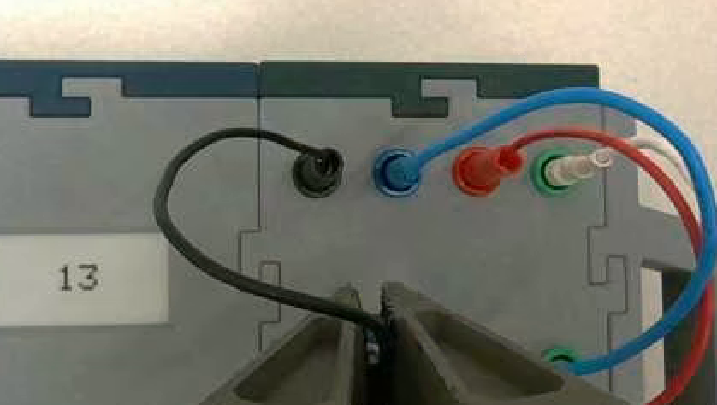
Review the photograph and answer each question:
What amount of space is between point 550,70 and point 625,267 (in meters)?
0.06

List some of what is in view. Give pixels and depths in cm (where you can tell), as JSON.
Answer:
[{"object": "thin black arching wire", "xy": [166, 223]}, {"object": "black socket", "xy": [319, 173], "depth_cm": 20.1}, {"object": "blue plug", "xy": [397, 171], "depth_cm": 20.4}, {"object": "pale rectangular display", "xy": [76, 281], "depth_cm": 19.7}]

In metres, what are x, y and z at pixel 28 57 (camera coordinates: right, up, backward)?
(-0.127, 0.056, -0.278)

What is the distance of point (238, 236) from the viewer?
0.20 meters

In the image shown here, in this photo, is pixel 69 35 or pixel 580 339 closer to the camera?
pixel 580 339

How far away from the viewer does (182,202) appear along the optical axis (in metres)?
0.20

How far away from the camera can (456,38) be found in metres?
0.30

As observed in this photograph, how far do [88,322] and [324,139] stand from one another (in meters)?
0.08

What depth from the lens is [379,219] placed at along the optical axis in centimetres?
20.9

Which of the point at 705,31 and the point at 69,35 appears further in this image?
the point at 705,31

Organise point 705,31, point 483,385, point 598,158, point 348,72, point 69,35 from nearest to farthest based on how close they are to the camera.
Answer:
1. point 483,385
2. point 598,158
3. point 348,72
4. point 69,35
5. point 705,31

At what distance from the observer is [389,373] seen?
0.13 m

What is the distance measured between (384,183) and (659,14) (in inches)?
7.04

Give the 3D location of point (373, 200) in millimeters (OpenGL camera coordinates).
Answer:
(4, 1, -209)

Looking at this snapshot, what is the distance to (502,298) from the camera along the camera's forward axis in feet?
0.70

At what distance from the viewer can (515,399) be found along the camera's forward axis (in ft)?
0.29

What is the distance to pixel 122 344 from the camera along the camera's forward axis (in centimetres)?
19.8

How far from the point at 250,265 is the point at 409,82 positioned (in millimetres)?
68
